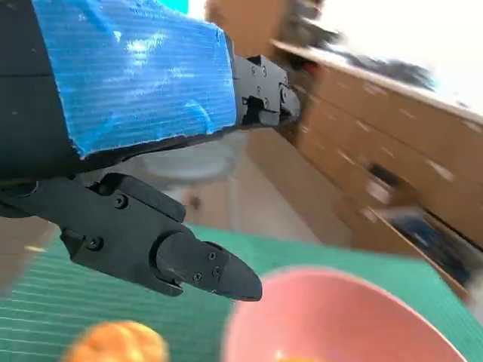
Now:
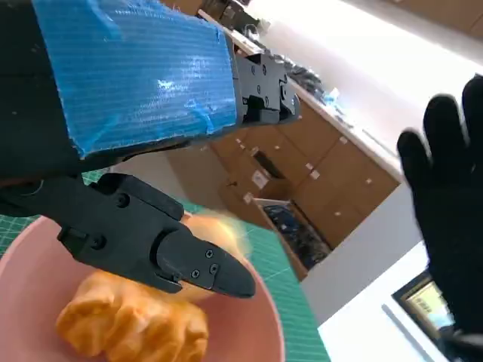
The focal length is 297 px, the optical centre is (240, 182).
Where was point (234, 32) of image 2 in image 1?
[313, 50]
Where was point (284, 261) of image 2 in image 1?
[448, 296]
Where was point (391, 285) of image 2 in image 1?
out of view
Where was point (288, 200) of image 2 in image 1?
[419, 209]
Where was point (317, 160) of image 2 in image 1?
[444, 158]
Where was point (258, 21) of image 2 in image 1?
[336, 32]
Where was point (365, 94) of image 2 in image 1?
out of view
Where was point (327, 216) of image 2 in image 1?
[471, 217]
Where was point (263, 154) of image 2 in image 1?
[375, 164]
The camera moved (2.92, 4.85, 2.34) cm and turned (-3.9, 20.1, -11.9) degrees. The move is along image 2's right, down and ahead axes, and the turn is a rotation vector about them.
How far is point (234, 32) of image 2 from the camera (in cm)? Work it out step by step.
Match in image 1: (313, 50)
Lens distortion: small
Corrected for the turn = (313, 50) rotated by (3.9, -20.1, 11.9) degrees = (236, 38)
Shift in y = 38 − 32 = 6 px, too small to triangulate
Depth ≈ 270.3 cm
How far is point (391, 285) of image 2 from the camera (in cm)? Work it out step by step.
Match in image 1: out of view, so can't triangulate
Depth ≈ 88.6 cm
